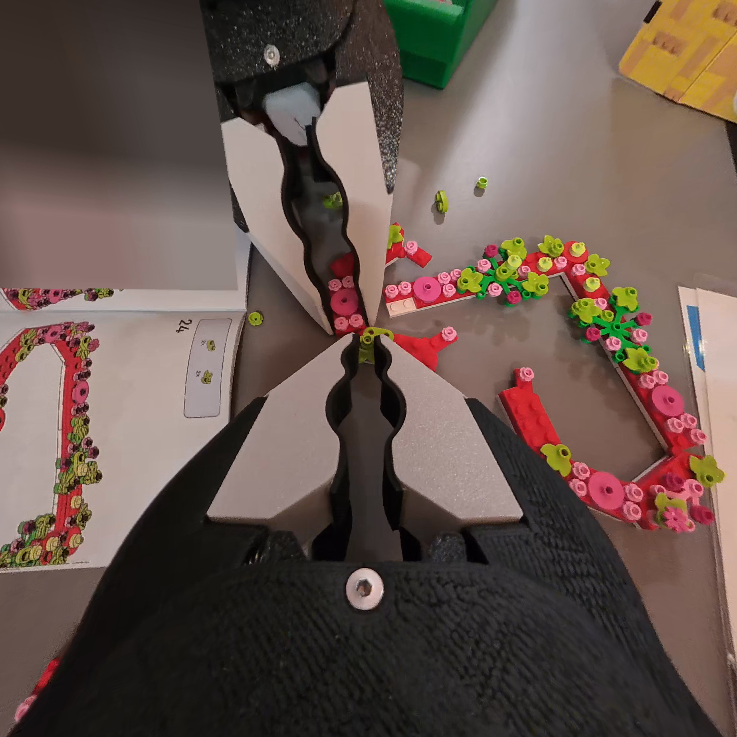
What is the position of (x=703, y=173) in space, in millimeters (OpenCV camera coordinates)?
(250, -146, 241)

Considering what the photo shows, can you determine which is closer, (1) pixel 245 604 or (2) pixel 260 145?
(1) pixel 245 604

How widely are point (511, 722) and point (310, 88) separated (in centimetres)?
19.3

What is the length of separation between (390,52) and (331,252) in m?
0.10

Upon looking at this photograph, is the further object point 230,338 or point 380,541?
point 230,338

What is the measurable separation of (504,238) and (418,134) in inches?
4.30

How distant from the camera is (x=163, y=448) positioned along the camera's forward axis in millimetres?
151

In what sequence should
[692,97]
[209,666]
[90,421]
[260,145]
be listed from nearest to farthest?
1. [209,666]
2. [260,145]
3. [90,421]
4. [692,97]

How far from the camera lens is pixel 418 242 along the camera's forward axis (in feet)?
0.68

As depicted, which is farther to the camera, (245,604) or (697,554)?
(697,554)

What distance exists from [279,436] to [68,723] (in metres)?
0.05

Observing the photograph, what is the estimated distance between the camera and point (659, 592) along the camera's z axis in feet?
0.47

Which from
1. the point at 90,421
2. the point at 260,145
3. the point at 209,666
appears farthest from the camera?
the point at 90,421

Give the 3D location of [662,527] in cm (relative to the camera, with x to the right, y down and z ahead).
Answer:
(12.8, 6.9, 14.1)

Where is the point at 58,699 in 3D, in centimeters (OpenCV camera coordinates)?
(-4.1, 4.4, 4.3)

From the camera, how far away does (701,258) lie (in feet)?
0.69

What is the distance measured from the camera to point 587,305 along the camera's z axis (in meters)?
0.17

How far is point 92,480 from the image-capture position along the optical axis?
147 mm

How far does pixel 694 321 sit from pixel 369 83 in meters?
0.22

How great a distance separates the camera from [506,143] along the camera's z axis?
242 millimetres

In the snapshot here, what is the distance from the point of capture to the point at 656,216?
22.3cm

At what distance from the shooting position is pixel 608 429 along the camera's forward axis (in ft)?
0.56

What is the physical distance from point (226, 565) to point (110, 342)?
0.16m
